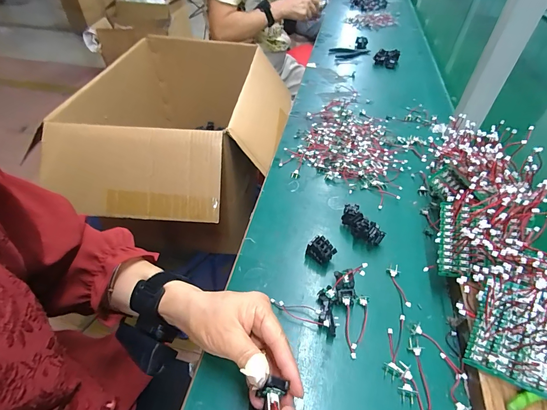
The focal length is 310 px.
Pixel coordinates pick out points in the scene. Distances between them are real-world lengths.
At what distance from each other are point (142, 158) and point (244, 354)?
45.3 centimetres

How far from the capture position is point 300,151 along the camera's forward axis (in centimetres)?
54.5

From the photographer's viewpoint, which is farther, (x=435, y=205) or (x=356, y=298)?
(x=435, y=205)

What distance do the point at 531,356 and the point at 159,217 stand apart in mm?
554

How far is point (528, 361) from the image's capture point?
25.9cm

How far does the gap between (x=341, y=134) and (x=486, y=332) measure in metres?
0.39

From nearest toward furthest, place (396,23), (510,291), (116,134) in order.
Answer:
(510,291), (116,134), (396,23)

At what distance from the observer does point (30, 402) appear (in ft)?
0.67

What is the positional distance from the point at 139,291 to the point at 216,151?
1.074ft

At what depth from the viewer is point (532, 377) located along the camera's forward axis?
0.839ft

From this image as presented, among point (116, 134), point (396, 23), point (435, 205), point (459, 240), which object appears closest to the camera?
point (459, 240)

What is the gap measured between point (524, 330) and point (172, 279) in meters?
0.33

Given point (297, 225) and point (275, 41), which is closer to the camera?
point (297, 225)

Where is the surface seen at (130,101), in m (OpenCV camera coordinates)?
(-0.503, -0.362, 1.074)

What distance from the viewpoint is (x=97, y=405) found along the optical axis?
28.3cm

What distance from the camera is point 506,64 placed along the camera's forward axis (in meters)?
0.52

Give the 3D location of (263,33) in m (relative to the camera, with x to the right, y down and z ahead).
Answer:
(-0.038, -0.627, 1.120)

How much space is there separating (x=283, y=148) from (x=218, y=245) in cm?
37.0

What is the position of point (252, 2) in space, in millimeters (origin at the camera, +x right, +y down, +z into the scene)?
(-69, -674, 1022)

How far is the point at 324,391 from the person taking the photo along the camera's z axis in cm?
28.8

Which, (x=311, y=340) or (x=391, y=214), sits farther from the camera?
(x=391, y=214)

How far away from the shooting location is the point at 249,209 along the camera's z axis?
31.73 inches

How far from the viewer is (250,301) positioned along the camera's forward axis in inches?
10.98
